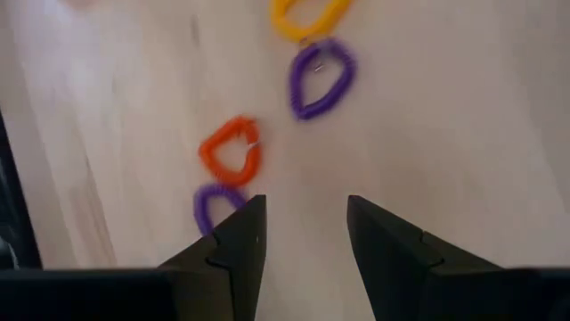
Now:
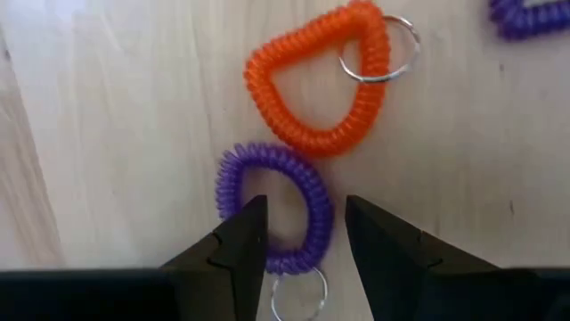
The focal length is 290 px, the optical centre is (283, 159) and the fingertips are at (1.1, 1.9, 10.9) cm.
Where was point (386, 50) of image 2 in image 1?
[254, 131]
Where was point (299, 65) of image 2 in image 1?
[221, 145]
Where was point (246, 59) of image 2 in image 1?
[198, 148]
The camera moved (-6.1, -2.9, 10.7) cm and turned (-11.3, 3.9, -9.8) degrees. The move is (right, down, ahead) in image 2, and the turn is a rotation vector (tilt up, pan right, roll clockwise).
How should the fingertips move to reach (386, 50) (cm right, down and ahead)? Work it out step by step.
In image 1: (254, 131)
Lens distortion: small
With the camera's turn undone = (254, 131) rotated by (11.3, -3.9, 9.8) degrees = (243, 64)
Disparity in x = 243 - 386 = -143 px
Pixels from centre = 243 - 283 = -40 px
Depth = (focal length * move right - pixels from centre * move ahead) / disparity = (290 * (-6.1) - (-40) * 10.7) / (-143) = (-1769 - (-428)) / (-143) = -1341 / (-143) = 9.4 cm
Right of the camera = (x - centre x) * depth / focal length = (386 - 283) * 9.4 / 290 = 3.3 cm
Down from the camera = (y - centre y) * depth / focal length = (50 - 159) * 9.4 / 290 = -3.5 cm
From the fingertips = (right, down, depth) - fingertips = (3.3, -3.5, 9.4) - (1.1, 1.9, 10.9) = (2.2, -5.4, -1.5) cm
Between the fingers? no
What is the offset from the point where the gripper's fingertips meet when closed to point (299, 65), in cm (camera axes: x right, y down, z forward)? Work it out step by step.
In image 1: (221, 145)
Lens distortion: small
With the camera's turn undone = (221, 145) rotated by (11.3, -3.9, 9.8) degrees = (206, 73)
Disparity in x = 206 - 299 = -93 px
Pixels from centre = 206 - 283 = -77 px
Depth = (focal length * move right - pixels from centre * move ahead) / disparity = (290 * (-6.1) - (-77) * 10.7) / (-93) = (-1769 - (-823.9)) / (-93) = -945.1 / (-93) = 10.2 cm
Right of the camera = (x - centre x) * depth / focal length = (299 - 283) * 10.2 / 290 = 0.6 cm
Down from the camera = (y - centre y) * depth / focal length = (65 - 159) * 10.2 / 290 = -3.3 cm
From the fingertips = (right, down, depth) - fingertips = (0.6, -3.3, 10.2) - (1.1, 1.9, 10.9) = (-0.5, -5.2, -0.7) cm
Between the fingers? no
